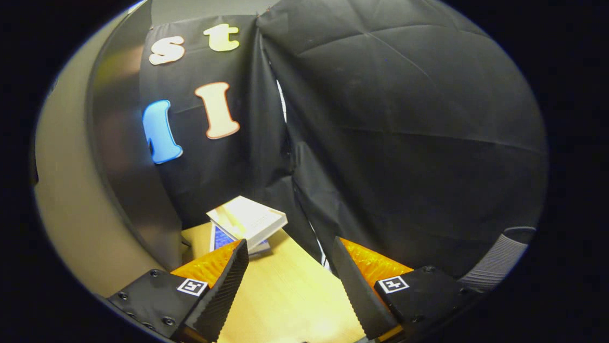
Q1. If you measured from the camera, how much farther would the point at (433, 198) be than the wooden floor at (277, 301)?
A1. 11.8 cm, approximately.

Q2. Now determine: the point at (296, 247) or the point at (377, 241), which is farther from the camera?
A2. It's the point at (377, 241).

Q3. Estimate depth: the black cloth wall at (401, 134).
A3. Roughly 43.3 cm from the viewpoint.

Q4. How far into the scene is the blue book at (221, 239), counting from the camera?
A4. Around 44.9 cm.

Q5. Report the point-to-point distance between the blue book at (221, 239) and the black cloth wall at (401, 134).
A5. Somewhere around 64.5 cm.

